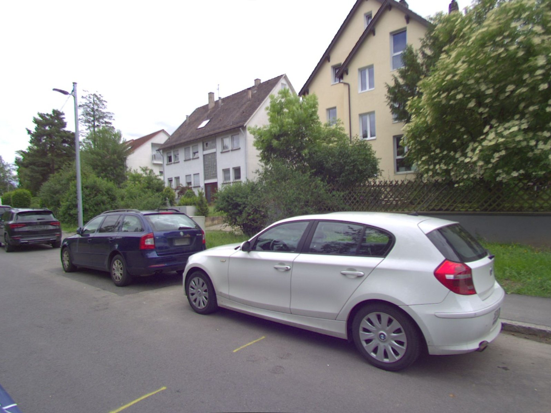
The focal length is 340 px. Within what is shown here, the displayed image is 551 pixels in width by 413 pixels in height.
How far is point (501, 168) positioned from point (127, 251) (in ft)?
28.5

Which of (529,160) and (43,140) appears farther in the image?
(43,140)

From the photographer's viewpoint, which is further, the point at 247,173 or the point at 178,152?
the point at 178,152

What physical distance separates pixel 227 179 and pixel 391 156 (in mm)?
15366

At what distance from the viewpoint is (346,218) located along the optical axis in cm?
1239

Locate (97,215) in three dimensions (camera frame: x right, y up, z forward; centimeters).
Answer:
(-1199, -57, 2239)

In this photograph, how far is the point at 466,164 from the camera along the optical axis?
10606mm

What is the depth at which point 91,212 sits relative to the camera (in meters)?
22.1

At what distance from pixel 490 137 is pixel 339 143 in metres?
7.46

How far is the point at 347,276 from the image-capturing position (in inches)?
175

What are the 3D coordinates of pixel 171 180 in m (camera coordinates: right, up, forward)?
(-11.53, 2.77, 37.29)

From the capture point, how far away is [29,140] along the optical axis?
172 ft

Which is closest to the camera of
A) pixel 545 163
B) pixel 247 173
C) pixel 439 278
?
pixel 439 278

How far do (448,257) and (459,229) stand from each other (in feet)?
25.3

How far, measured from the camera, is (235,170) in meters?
30.1

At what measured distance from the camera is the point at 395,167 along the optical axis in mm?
20897

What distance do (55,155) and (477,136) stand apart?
65.9 meters

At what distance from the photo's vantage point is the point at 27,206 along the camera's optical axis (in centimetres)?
4359

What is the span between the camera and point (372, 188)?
1229 cm

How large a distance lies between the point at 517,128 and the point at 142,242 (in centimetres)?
937

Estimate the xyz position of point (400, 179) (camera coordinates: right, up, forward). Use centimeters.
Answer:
(738, 154, 2083)

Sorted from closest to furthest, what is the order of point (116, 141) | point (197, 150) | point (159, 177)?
point (197, 150) → point (116, 141) → point (159, 177)

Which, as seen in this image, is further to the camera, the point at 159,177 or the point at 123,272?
the point at 159,177
